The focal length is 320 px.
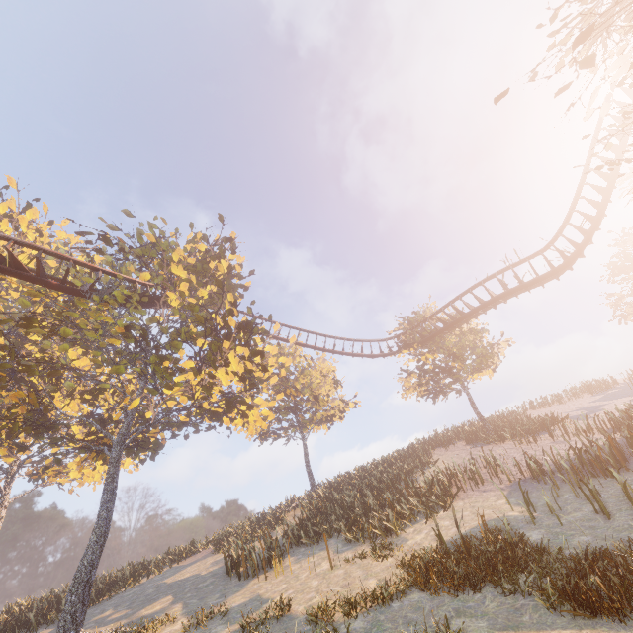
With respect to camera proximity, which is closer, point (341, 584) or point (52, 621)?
point (341, 584)

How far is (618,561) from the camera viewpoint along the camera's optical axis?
214 inches

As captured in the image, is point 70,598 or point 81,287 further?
point 81,287

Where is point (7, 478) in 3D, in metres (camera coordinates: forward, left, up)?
(22.47, 21.94, -11.48)

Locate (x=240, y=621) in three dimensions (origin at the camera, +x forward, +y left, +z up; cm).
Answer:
(842, 201, -812)

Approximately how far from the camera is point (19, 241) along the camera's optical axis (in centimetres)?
1270

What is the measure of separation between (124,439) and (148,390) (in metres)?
3.29

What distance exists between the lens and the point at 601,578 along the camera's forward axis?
17.9 feet

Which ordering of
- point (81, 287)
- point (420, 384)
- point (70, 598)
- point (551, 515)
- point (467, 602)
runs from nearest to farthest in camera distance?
point (467, 602)
point (551, 515)
point (70, 598)
point (81, 287)
point (420, 384)

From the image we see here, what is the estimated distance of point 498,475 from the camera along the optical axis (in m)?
14.9

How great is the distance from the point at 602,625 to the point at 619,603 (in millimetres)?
405

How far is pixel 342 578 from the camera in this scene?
982 cm

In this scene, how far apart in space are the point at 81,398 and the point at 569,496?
24970 millimetres

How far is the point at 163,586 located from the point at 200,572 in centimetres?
188

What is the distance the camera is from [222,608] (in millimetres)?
10531

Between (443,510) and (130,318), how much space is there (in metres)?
15.1

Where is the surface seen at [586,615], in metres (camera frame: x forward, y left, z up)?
(4.80, -4.09, -4.54)

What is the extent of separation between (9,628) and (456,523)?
21413 millimetres

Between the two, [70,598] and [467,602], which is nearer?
[467,602]

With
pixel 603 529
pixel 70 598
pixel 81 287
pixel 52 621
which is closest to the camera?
pixel 603 529

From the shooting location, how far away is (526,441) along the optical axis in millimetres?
18266

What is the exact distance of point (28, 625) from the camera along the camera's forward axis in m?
16.3

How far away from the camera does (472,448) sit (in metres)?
23.0
